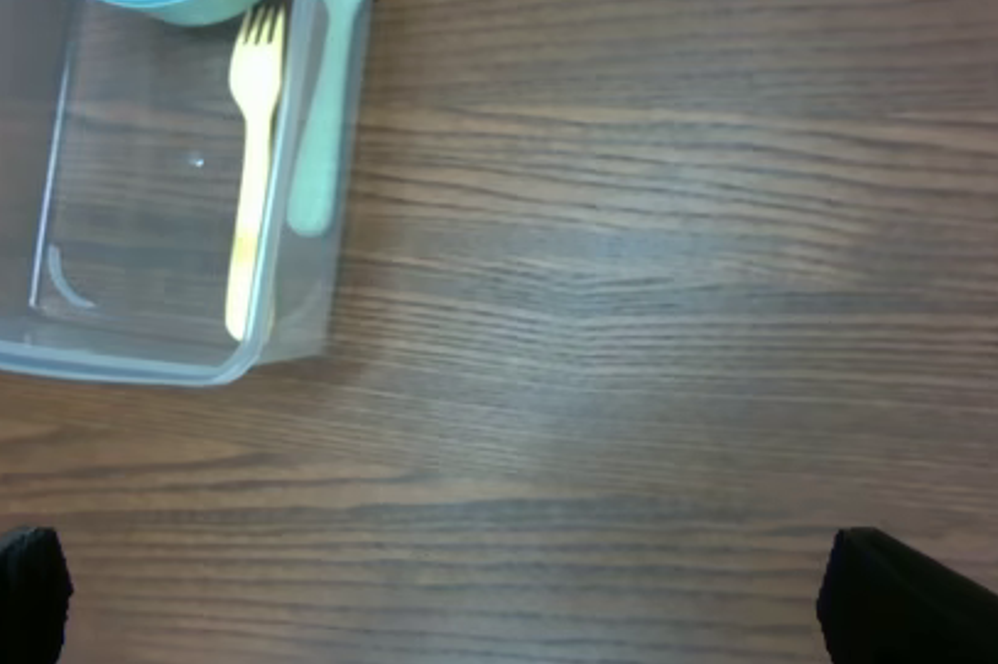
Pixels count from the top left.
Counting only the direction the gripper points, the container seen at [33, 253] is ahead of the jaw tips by 298 mm.
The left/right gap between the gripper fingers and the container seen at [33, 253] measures 204 mm left.
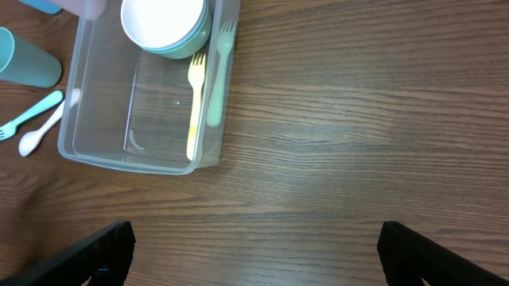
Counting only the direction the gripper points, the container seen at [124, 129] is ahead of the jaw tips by 302 mm.
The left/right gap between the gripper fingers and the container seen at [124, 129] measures 203 mm left.
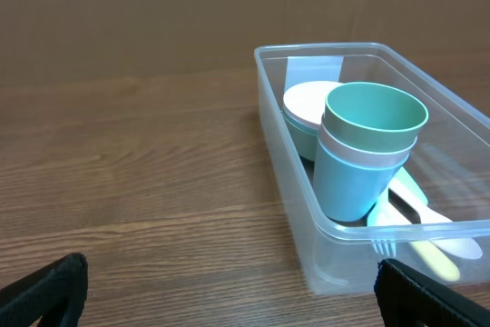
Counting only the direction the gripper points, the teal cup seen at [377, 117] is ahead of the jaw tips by 186 mm.
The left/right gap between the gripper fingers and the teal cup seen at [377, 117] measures 129 mm right.
